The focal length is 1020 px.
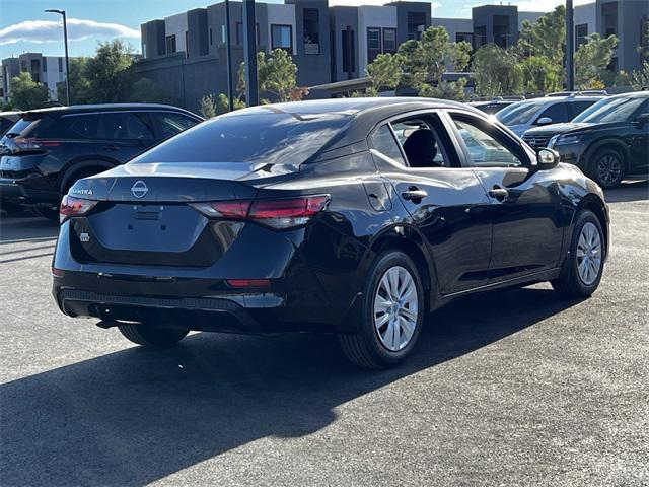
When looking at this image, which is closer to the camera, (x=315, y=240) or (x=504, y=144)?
(x=315, y=240)

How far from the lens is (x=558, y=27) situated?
2355 inches

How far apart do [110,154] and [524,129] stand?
9807 millimetres

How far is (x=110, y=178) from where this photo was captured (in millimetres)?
5906

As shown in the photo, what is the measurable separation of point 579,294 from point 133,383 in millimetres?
3805

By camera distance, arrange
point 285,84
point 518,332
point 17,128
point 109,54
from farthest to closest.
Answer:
point 109,54 → point 285,84 → point 17,128 → point 518,332

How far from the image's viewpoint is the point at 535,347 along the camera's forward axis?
6652 millimetres

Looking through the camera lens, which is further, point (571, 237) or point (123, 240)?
point (571, 237)

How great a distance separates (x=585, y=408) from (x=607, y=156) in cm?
1373

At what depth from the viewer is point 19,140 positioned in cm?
1529

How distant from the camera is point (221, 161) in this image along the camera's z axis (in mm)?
6027

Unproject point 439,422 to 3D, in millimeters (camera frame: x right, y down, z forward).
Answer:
(572, 889, 5078)

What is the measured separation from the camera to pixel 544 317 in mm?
7621

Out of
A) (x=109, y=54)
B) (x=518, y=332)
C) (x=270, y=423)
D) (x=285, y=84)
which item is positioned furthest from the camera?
(x=109, y=54)

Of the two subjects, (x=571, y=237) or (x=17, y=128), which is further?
(x=17, y=128)

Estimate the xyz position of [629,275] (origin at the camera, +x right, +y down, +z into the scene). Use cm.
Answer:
(274, 29, 920)

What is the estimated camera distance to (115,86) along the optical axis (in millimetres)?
74000

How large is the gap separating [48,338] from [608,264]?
212 inches

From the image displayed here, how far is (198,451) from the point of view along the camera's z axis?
4738 mm

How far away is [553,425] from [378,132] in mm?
2294

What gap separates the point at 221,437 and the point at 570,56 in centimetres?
2677

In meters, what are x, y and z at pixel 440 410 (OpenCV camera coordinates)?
(0.60, 0.86, 5.29)

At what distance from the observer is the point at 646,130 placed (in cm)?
1834
